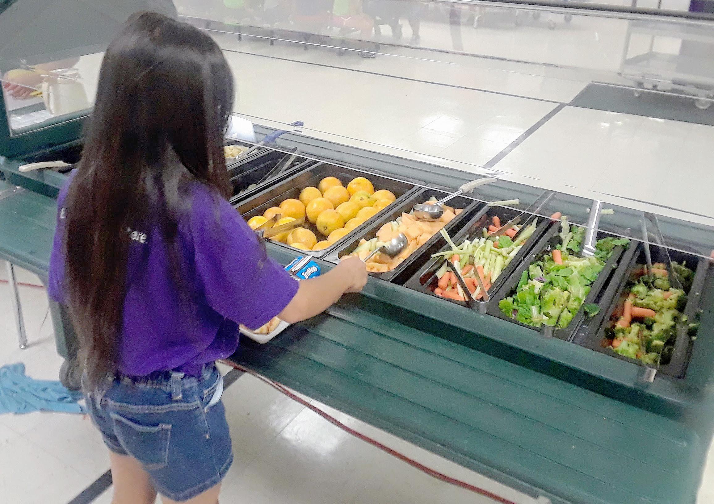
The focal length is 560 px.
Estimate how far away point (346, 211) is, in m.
1.634
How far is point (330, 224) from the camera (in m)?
1.619
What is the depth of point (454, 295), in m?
1.304
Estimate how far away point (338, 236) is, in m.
1.541
